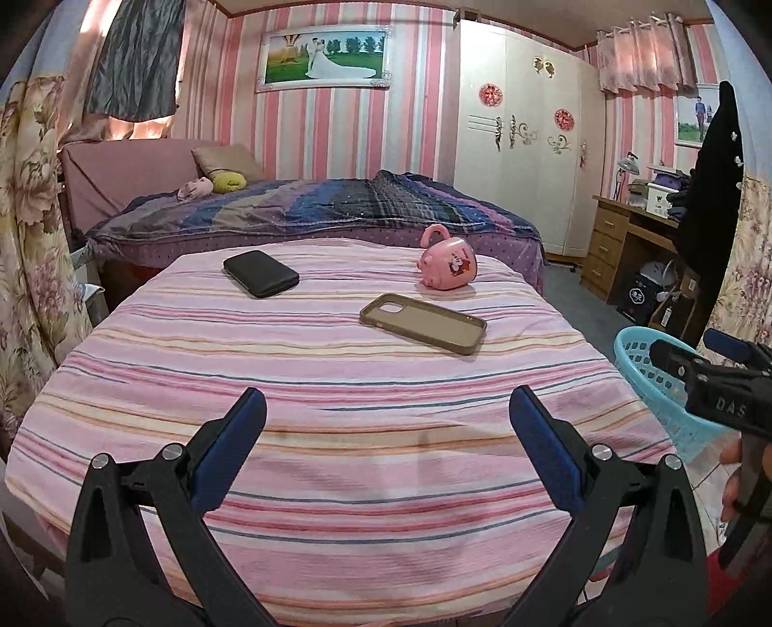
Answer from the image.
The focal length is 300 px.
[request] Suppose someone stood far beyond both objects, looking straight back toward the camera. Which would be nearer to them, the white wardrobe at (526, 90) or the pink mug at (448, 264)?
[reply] the white wardrobe
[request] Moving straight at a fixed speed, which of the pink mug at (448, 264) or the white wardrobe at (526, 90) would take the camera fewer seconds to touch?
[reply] the pink mug
